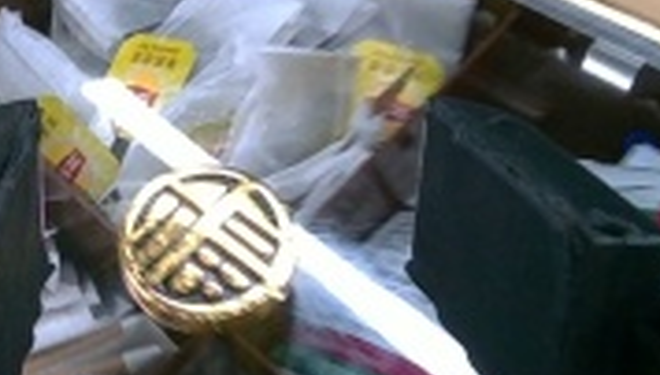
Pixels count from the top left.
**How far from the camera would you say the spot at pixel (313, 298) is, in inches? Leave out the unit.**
7.6

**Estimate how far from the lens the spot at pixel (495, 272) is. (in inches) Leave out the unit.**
3.6

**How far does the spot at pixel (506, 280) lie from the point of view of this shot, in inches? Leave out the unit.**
3.5

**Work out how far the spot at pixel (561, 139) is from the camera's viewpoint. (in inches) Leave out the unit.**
9.9

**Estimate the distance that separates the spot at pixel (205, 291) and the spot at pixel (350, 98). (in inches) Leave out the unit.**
3.4

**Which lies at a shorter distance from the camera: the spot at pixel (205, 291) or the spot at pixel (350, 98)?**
spot at pixel (205, 291)

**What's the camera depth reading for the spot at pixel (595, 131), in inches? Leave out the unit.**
9.6

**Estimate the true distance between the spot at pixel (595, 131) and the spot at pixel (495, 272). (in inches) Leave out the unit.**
6.4

